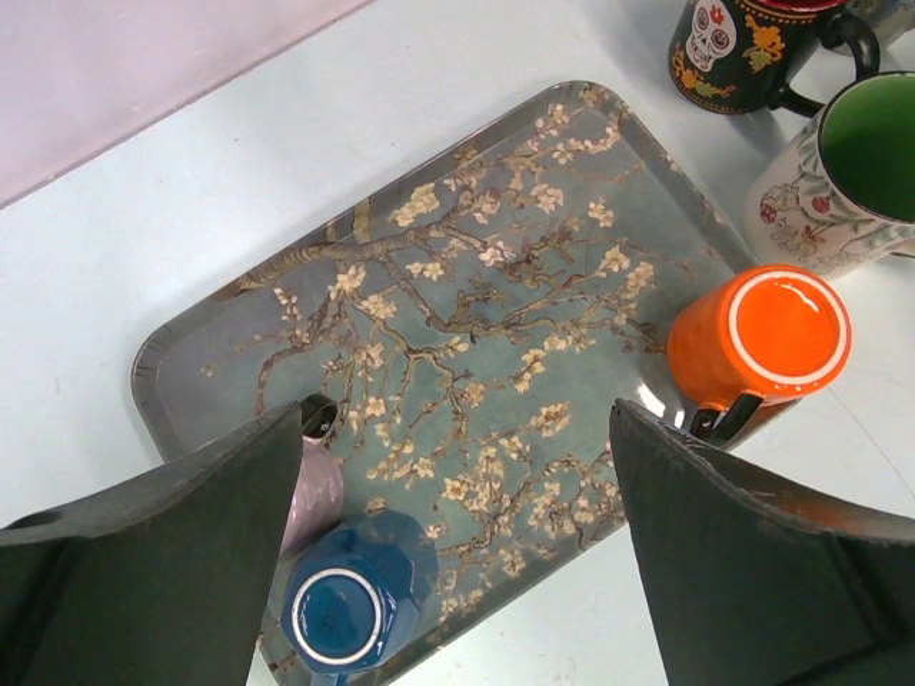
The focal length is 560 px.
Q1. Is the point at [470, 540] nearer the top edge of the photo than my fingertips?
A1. no

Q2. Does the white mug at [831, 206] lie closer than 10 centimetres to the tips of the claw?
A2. no

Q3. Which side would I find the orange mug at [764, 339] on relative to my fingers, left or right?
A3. right

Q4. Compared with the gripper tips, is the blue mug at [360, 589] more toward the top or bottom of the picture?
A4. bottom

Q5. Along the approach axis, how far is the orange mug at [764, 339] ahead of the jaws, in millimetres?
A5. roughly 134 millimetres

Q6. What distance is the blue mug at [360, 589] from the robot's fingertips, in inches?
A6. roughly 7 inches

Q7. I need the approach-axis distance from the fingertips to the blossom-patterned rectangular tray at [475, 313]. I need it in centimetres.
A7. roughly 21 centimetres

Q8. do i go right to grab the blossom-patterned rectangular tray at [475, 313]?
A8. yes

